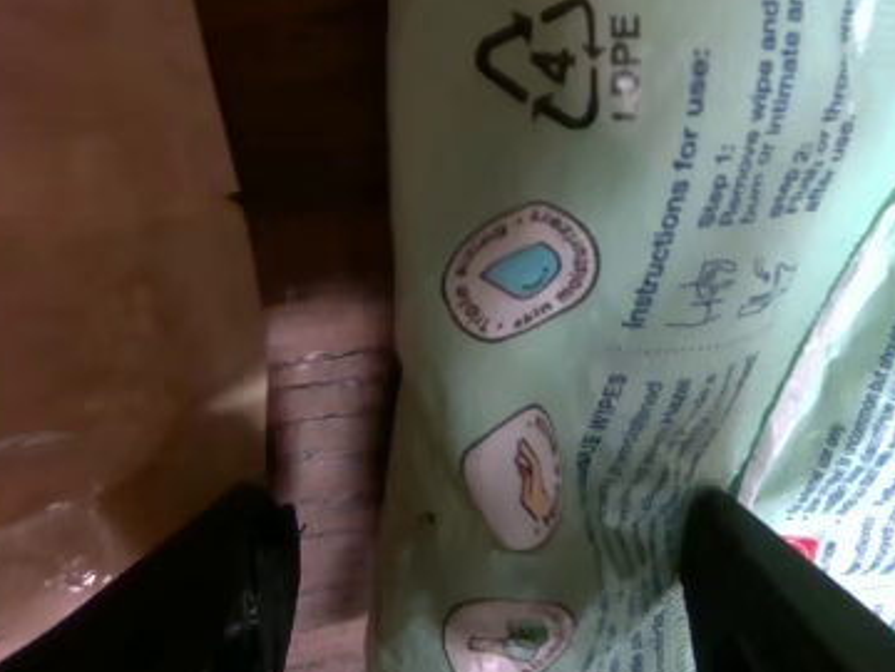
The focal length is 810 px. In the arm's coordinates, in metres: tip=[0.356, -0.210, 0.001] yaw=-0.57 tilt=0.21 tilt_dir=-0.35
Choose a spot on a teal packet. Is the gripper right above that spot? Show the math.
Teal packet: pixel (799, 26)
Going straight down, the gripper lands at: (477, 529)
Error right in the image: about 0.025 m
Error up in the image: about 0.059 m
Image right, in the arm's axes = (cos(yaw), sin(yaw)) = (cos(-0.57), sin(-0.57)) = (0.842, -0.540)
Image up, in the arm's axes = (-sin(yaw), cos(yaw)) = (0.540, 0.842)
Move = error right * image right + error up * image up = 0.025 * (0.842, -0.540) + 0.059 * (0.540, 0.842) = (0.053, 0.036) m
New position = tip + move = (0.356, -0.210) + (0.053, 0.036) = (0.409, -0.174) m
Length of the move = sqrt(0.053^2 + 0.036^2) = 0.064 m
Lined up (within 0.02 m)? 0.064 >= 0.02, so no
